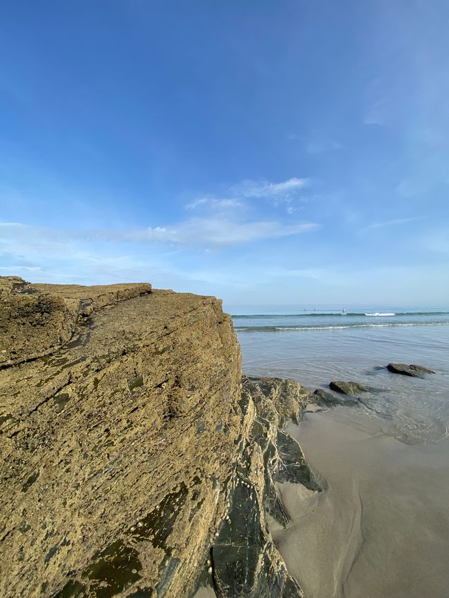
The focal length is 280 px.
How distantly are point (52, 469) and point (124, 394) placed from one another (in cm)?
84

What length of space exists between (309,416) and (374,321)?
140ft

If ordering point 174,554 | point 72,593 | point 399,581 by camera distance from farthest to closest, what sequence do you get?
point 399,581
point 174,554
point 72,593

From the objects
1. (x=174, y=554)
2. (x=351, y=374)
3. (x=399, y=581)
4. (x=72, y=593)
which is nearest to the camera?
(x=72, y=593)

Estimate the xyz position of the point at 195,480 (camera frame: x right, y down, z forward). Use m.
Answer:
(-0.37, 2.29, 3.49)

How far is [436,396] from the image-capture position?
31.0 feet

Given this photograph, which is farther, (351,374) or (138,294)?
(351,374)

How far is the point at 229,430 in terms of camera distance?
14.5 ft

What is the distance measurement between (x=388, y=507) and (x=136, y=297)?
5597 mm

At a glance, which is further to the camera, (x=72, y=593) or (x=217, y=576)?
(x=217, y=576)

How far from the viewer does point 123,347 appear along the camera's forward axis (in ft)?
10.0

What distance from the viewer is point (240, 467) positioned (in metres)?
4.13

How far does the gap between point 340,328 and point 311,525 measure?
108 feet

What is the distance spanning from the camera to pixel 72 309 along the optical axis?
3.47 metres

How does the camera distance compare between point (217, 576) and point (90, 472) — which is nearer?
point (90, 472)

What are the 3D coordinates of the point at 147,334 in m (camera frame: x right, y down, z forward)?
(-0.95, 0.44, 3.41)

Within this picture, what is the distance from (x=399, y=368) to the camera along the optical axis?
40.1 feet

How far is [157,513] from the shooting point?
305 cm

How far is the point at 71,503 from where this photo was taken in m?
2.41

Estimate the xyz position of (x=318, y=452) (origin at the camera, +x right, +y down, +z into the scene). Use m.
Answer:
(2.15, 3.53, 6.38)

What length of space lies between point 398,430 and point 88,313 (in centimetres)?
806

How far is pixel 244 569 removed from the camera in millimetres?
3127

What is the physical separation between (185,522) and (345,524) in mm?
2920
